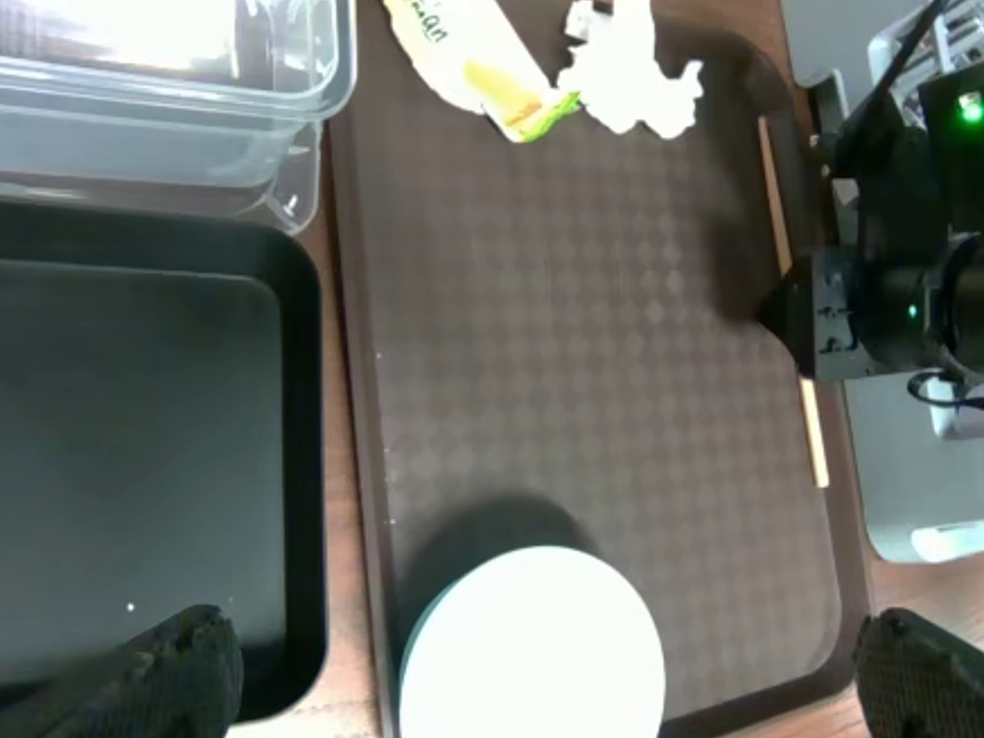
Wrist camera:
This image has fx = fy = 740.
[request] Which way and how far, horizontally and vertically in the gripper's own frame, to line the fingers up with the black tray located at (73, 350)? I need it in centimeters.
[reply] left by 18.4, down by 3.9
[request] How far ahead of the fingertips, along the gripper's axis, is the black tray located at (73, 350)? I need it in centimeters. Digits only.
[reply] 18.8
